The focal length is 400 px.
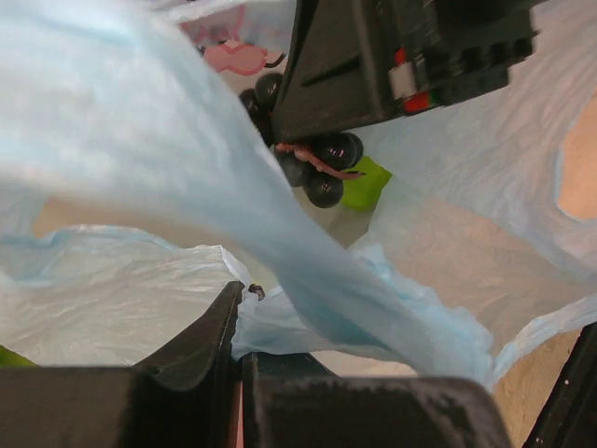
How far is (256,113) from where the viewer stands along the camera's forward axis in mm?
194

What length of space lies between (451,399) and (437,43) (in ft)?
0.344

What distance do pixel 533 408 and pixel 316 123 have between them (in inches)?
10.78

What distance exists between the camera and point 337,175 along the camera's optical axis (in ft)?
0.642

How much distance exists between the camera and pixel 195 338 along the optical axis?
3.52 inches

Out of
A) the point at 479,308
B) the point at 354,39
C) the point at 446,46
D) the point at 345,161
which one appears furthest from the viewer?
the point at 479,308

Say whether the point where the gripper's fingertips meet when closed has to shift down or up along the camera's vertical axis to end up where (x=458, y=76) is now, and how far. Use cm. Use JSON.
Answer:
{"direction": "up", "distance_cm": 7.0}

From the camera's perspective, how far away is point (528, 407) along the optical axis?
0.301 metres

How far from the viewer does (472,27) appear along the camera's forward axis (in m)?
0.123

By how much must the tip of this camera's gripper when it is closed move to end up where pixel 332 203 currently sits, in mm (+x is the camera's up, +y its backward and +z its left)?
(36, -57, -37)

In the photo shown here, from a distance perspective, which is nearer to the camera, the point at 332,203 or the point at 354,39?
the point at 354,39

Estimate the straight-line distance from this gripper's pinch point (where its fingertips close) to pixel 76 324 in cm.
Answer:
10.4

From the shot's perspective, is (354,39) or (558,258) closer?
(354,39)

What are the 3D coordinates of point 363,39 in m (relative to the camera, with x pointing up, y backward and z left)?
(0.058, -0.129, -0.020)

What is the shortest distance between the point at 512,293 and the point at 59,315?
0.306 meters

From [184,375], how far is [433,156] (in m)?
0.264

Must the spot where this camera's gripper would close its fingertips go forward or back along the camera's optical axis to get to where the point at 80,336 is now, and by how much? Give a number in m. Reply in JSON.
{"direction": "forward", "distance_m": 0.044}

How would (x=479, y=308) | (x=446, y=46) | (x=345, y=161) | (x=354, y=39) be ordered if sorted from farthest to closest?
1. (x=479, y=308)
2. (x=345, y=161)
3. (x=354, y=39)
4. (x=446, y=46)

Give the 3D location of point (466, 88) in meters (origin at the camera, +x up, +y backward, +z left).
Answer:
(0.043, -0.132, -0.053)

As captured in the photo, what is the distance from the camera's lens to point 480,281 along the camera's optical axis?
31.2cm

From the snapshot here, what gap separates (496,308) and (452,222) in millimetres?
71

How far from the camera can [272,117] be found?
19.1 centimetres

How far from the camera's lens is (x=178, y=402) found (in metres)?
0.041

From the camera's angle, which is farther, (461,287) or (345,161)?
(461,287)

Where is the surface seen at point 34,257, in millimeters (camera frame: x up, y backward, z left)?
(-16, -185, 130)

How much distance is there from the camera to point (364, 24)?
128mm

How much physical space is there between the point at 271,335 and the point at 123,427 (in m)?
0.062
